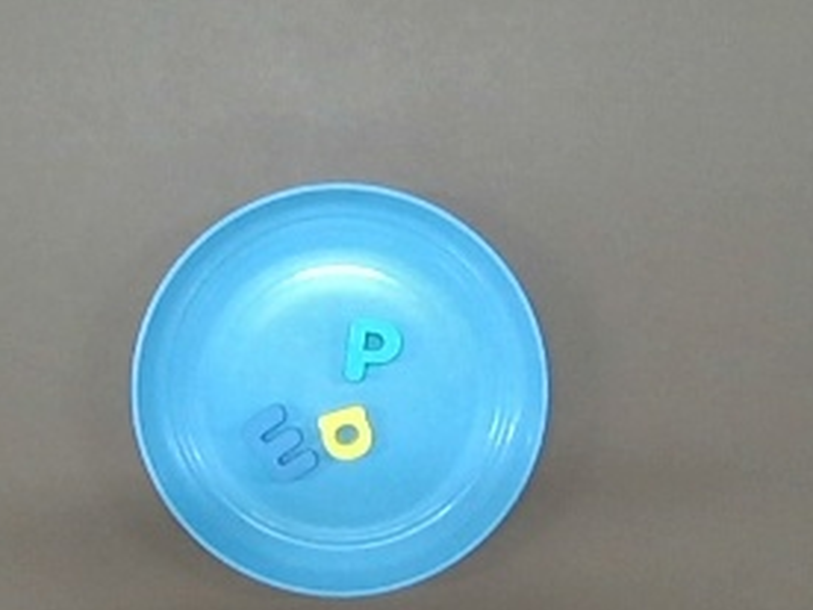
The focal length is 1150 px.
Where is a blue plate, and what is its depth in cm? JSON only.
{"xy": [340, 358], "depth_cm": 55.8}
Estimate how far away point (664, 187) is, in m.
0.56
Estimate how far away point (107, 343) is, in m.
0.56
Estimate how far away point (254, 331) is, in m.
0.56
